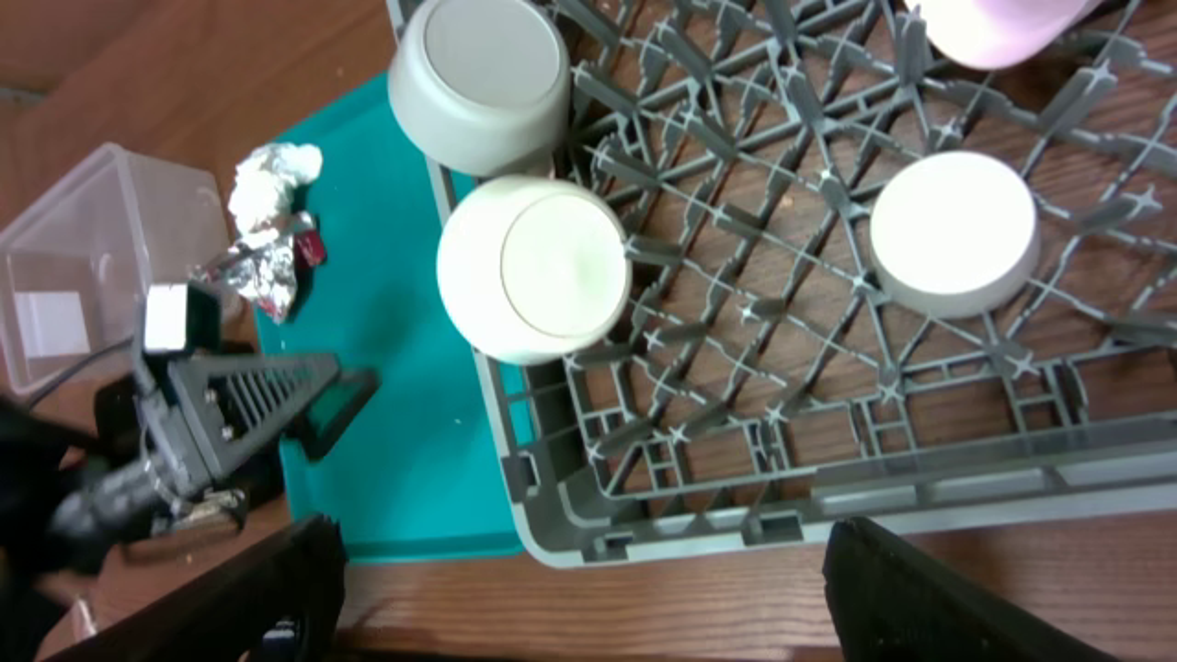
<question>How wide does the hand have to open to take the small white cup located at (534, 265)? (in centimetres)</question>
<answer>Approximately 11.0 centimetres</answer>
